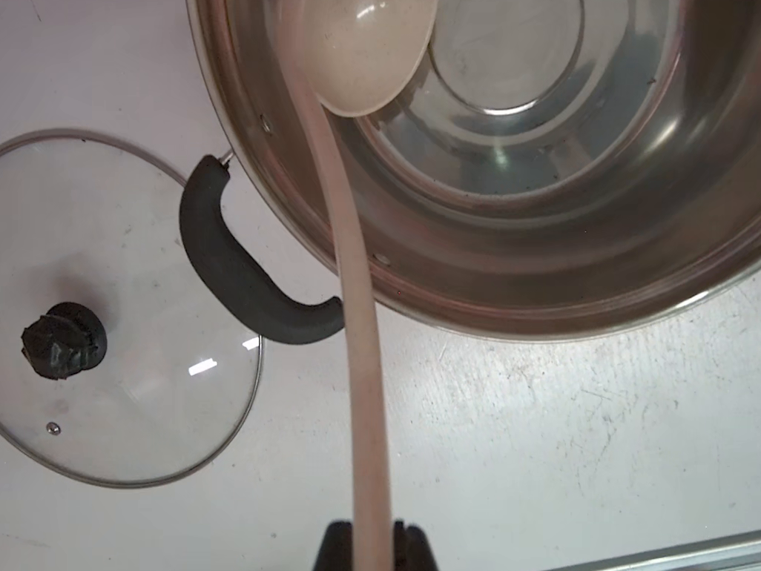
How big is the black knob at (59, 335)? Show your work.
Real span: about 4.1 cm
Opposite edges: (46, 313), (82, 371)
Apparent span = sqrt((82 - 46)^2 + (371 - 313)^2) = 68 px
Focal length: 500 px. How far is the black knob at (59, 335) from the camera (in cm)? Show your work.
Depth = focal length * real span / apparent span = 500 * 4.1 / 68 = 30.1 cm
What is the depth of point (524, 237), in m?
0.278
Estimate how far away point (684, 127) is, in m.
0.272
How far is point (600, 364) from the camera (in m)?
0.332
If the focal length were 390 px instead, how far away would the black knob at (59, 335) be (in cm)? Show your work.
Depth = focal length * real span / apparent span = 390 * 4.1 / 68 = 23.5 cm
